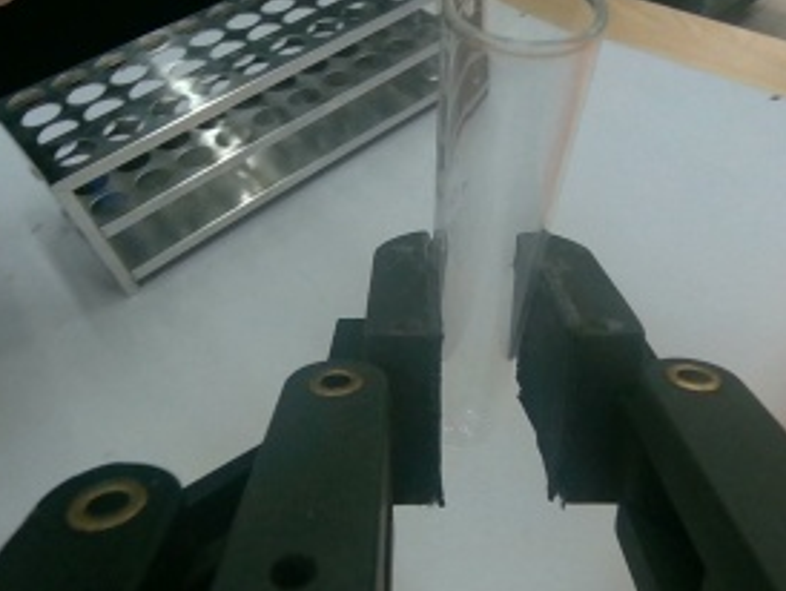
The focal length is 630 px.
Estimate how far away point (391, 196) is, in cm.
34.5
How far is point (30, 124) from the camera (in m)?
0.301
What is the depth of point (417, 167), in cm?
35.9
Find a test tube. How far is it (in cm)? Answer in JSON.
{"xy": [523, 10], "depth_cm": 6.8}
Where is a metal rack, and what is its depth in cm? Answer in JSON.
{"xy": [199, 119], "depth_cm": 29.4}
